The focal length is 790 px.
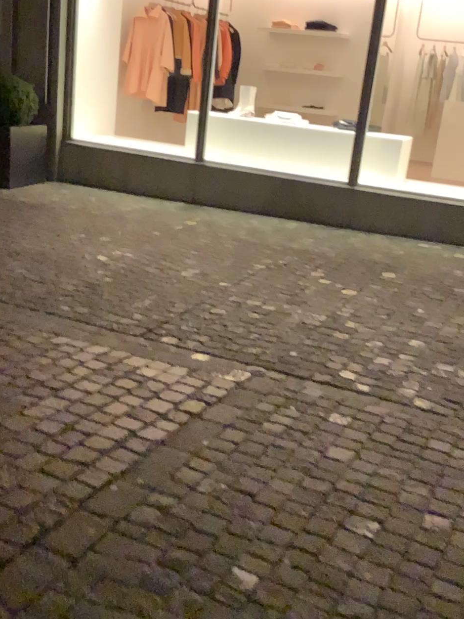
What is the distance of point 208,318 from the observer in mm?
4391

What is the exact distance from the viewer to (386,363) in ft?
13.0

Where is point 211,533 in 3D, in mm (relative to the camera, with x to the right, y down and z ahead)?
(-61, 674, 2396)

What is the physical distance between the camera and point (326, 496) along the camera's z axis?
2.67 metres

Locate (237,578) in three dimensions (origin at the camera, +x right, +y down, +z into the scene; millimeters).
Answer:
(16, 740, 2198)

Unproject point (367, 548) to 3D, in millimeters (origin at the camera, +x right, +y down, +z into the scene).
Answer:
(404, 714, 2389)

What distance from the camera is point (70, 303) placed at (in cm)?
442

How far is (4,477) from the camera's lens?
2583 mm

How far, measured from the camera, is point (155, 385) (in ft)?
11.3

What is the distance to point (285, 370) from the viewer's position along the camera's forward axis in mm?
3760

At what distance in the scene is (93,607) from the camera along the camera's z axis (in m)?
2.03

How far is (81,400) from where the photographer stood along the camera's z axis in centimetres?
321
